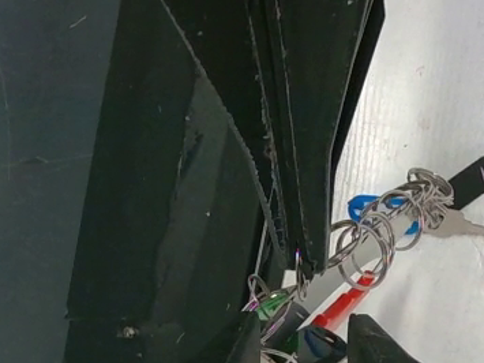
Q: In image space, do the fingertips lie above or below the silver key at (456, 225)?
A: Below
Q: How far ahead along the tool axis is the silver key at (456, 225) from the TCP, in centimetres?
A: 13.8 cm
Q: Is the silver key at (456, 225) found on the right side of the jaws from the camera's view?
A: Yes
